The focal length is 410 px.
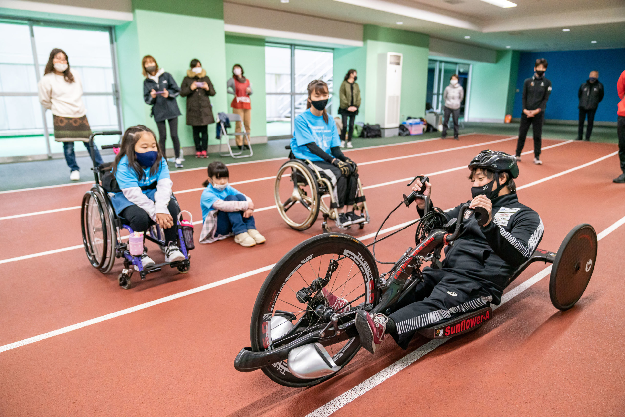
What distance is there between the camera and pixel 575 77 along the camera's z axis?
1680cm

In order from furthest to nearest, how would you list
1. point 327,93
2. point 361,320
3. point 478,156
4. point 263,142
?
point 263,142, point 327,93, point 478,156, point 361,320

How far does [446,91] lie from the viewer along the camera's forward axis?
437 inches

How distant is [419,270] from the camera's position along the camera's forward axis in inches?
85.3

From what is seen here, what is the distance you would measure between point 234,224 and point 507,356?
243 centimetres

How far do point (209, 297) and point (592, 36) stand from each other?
15127mm

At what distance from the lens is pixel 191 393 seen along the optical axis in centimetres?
183

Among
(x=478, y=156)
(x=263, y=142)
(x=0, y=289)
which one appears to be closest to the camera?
(x=478, y=156)

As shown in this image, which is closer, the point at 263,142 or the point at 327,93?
the point at 327,93

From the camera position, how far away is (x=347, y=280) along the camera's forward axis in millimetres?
2398

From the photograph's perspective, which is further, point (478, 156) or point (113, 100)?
point (113, 100)

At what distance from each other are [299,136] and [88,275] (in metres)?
2.11

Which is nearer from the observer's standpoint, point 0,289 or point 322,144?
point 0,289

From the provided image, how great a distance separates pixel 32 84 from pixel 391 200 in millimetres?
11530

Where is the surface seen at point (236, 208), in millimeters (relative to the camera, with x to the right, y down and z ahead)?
(-664, -1, 3598)

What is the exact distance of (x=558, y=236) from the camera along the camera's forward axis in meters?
3.85

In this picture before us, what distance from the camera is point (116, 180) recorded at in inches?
112

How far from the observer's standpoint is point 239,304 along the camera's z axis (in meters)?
2.64

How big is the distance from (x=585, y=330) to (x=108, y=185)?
310cm

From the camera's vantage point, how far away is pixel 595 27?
36.9 ft

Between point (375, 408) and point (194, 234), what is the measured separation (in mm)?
2761

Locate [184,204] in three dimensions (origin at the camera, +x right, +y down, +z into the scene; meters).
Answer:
(-1.53, -0.04, 4.91)

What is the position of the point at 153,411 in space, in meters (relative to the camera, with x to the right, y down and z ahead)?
(-0.66, 0.85, 1.72)
